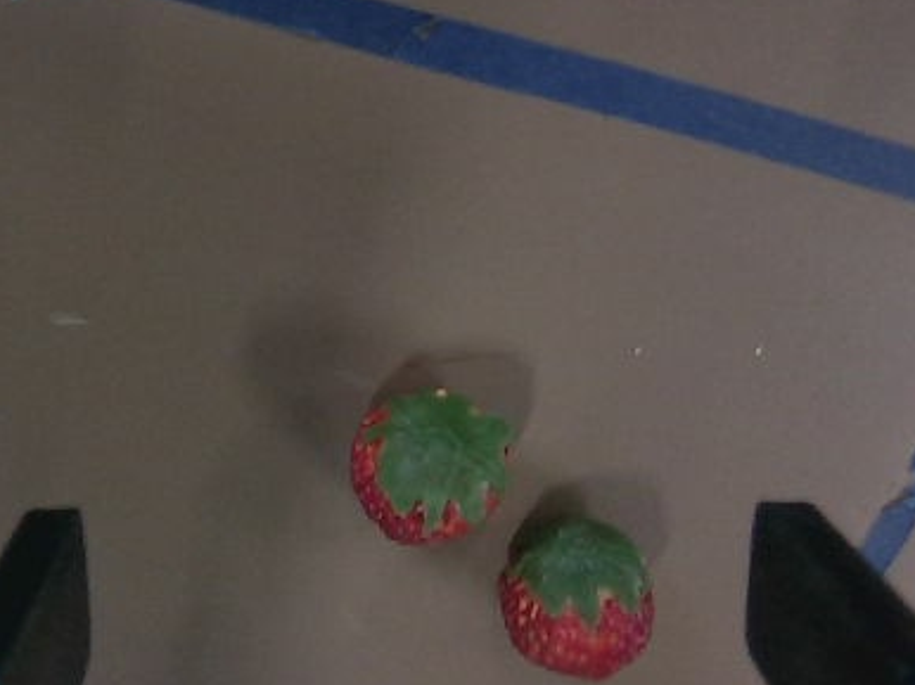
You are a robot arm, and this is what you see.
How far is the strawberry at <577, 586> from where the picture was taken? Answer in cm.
Approximately 22.4 cm
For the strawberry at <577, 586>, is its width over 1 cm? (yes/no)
Yes
